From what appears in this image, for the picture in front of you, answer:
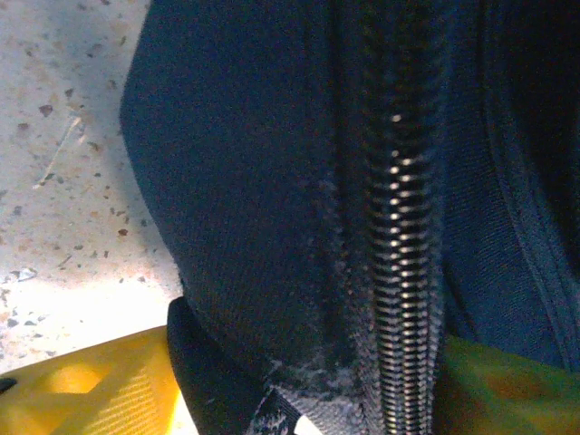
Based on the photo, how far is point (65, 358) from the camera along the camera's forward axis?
0.236ft

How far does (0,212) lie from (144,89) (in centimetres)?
5.7

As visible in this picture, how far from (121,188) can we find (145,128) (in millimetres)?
37

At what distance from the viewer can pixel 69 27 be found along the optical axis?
8.5cm

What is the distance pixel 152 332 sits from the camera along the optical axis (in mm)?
85

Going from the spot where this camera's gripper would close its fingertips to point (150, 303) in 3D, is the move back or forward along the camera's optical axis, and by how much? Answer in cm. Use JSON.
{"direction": "forward", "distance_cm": 2.5}

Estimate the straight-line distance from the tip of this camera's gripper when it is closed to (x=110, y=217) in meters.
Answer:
0.065

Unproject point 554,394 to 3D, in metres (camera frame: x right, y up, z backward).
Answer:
(0.046, -0.031, -0.061)

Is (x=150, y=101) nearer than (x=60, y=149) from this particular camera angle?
Yes

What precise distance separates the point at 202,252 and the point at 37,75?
0.063m

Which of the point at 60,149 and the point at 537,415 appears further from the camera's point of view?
the point at 60,149

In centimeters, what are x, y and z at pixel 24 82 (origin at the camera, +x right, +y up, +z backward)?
(-6.4, 3.3, -8.4)

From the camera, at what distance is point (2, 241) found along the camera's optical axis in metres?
0.094

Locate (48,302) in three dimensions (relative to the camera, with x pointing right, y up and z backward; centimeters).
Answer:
(-7.2, -2.5, -10.4)

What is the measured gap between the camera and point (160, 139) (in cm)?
6.8

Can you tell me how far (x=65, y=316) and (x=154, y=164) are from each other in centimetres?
6.8

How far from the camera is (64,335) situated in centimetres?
10.9

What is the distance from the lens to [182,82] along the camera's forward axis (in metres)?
0.061

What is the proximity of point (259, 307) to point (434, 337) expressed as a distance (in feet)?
0.100

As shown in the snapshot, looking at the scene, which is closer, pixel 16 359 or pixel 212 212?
pixel 212 212

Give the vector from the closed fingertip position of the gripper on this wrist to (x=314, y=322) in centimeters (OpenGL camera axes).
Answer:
(0.3, 1.6, 3.3)

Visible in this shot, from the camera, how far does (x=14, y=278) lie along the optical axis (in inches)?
3.86

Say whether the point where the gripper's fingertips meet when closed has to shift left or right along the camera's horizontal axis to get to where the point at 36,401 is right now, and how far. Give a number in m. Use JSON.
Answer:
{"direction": "left", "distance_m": 0.044}

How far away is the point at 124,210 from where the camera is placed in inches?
4.12
